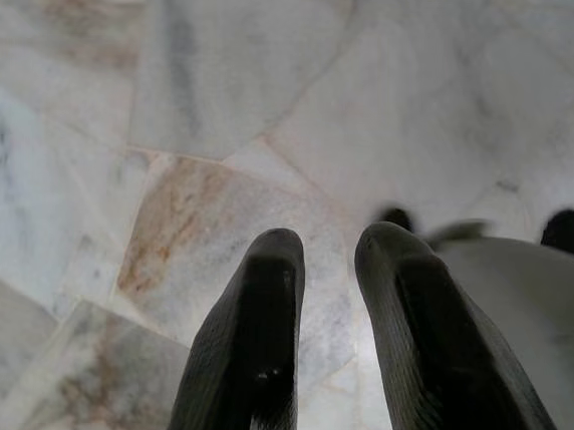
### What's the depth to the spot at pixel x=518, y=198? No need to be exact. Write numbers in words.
sixty-two centimetres

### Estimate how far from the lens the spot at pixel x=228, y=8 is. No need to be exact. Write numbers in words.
sixty-seven centimetres

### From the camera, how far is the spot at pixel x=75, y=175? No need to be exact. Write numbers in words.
seventy-five centimetres

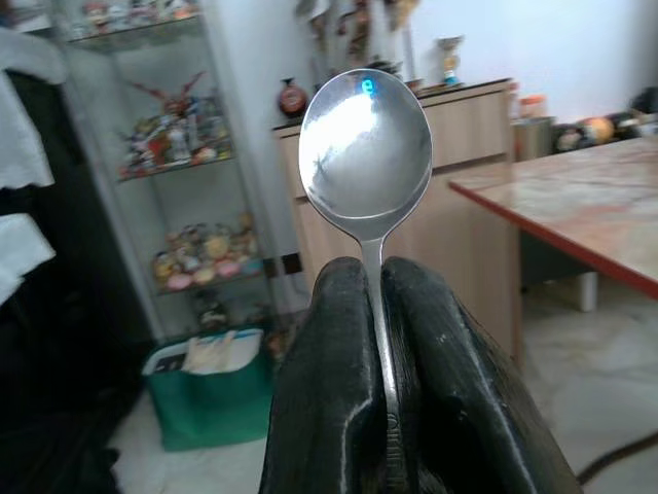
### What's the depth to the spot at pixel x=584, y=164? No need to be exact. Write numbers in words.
eighty-nine centimetres

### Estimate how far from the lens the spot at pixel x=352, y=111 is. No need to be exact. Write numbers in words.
twelve centimetres

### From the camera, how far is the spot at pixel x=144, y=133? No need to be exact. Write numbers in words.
one hundred twenty-five centimetres

